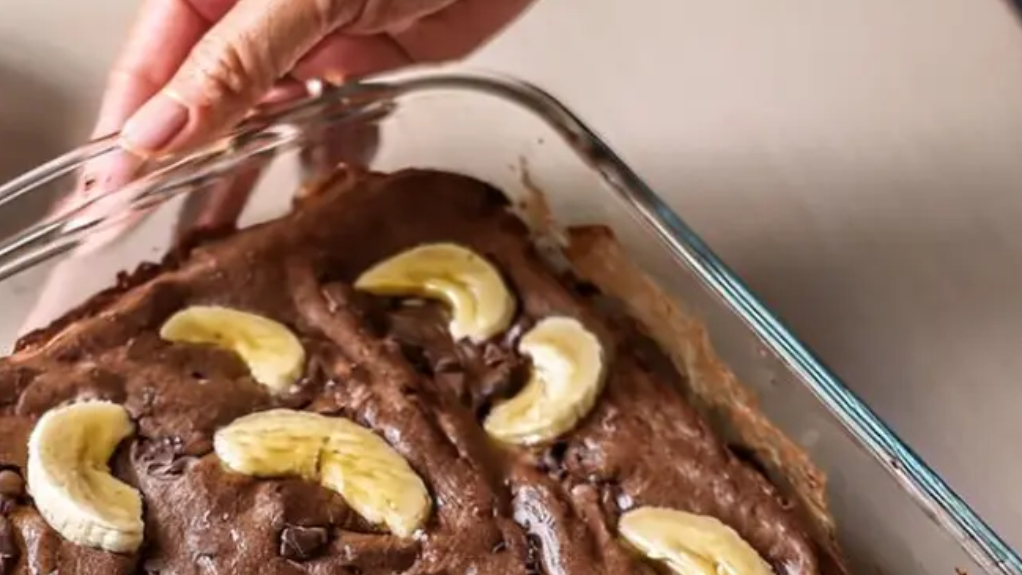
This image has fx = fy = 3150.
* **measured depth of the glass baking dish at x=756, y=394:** 88.5 centimeters
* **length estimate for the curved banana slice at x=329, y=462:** 6.0 centimeters
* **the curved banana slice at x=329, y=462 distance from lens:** 85.5 centimeters
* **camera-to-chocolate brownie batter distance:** 84.5 centimeters
